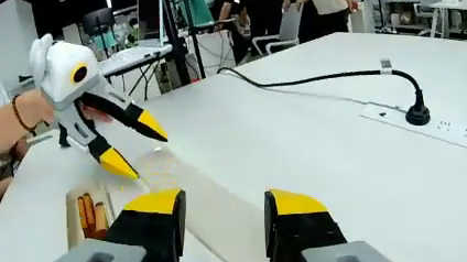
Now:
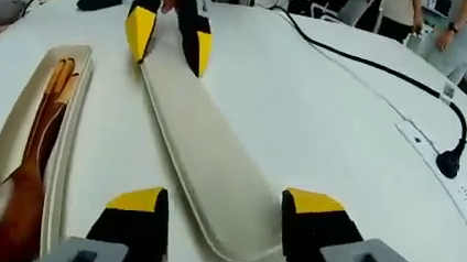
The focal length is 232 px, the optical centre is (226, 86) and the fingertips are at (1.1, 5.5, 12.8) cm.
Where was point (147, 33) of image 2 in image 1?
[122, 162]
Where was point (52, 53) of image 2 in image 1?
[70, 196]
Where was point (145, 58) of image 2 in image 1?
[139, 175]
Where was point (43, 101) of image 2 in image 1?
[86, 235]
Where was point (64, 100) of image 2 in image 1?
[104, 227]
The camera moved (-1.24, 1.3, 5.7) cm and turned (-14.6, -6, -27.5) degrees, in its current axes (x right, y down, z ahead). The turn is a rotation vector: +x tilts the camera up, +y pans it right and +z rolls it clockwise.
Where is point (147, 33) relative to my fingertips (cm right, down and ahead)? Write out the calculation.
In image 1: (122, 162)
Lens distortion: too large to triangulate
Depth by eye ≈ 19.2 cm
Right of the camera ≈ -7.0 cm
Down from the camera ≈ -4.6 cm
From the fingertips = (right, down, depth) - fingertips = (-7.0, -4.6, 19.2) - (1.1, 5.5, 12.8) = (-8.1, -10.1, 6.4) cm
Between the fingers? no
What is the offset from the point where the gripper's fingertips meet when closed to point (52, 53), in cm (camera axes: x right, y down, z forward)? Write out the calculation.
In image 1: (70, 196)
Lens distortion: too large to triangulate
Depth by eye ≈ 18.7 cm
Right of the camera ≈ -17.9 cm
Down from the camera ≈ -3.4 cm
From the fingertips = (right, down, depth) - fingertips = (-17.9, -3.4, 18.7) - (1.1, 5.5, 12.8) = (-19.0, -8.9, 5.9) cm
Between the fingers? no
